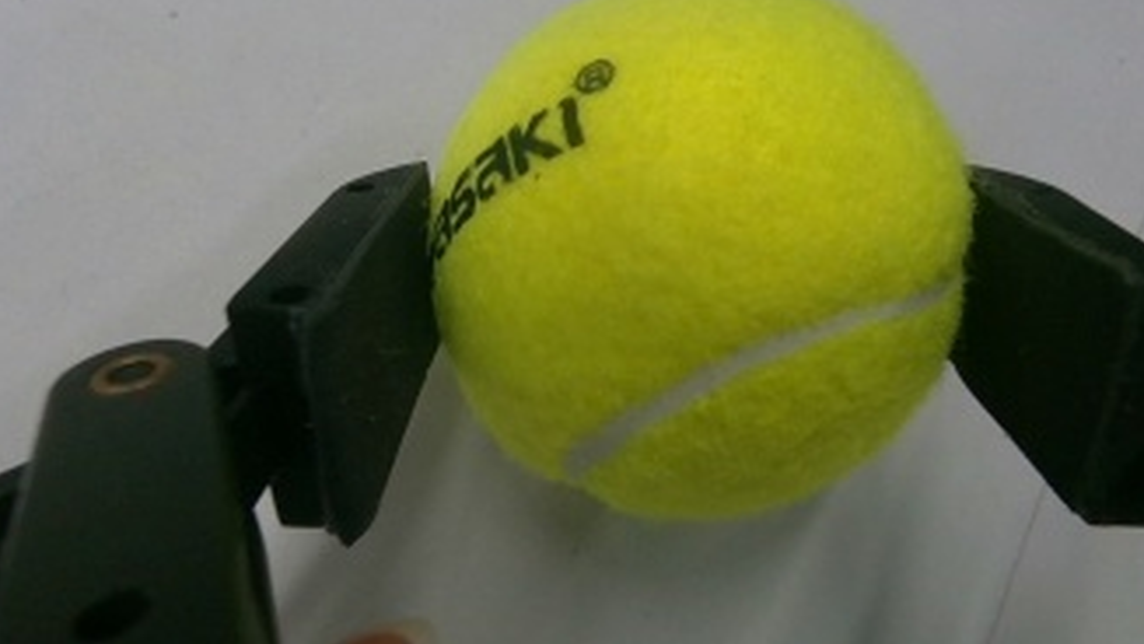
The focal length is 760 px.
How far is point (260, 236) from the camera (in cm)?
12.0
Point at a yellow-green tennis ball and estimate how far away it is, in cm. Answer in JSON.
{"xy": [697, 229], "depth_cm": 6.3}
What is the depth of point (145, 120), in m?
0.122
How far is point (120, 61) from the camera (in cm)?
12.5
